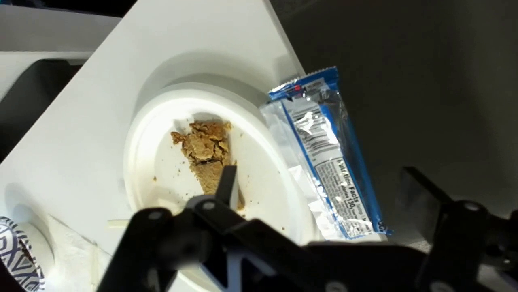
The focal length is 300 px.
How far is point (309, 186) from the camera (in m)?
0.197
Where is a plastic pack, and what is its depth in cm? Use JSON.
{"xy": [304, 112], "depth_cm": 17.3}
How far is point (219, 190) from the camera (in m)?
0.129
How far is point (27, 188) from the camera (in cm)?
49.8
